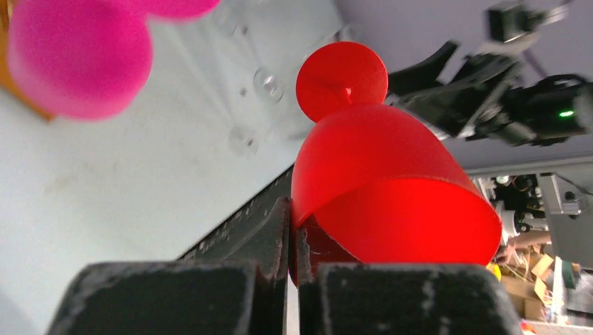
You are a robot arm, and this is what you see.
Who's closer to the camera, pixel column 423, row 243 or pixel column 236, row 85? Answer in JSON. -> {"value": "pixel column 423, row 243"}
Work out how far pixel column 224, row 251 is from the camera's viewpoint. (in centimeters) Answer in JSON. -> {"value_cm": 48.4}
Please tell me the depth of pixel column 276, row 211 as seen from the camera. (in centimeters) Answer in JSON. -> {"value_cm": 12.1}
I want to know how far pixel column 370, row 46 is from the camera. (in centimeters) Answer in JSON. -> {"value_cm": 84.8}
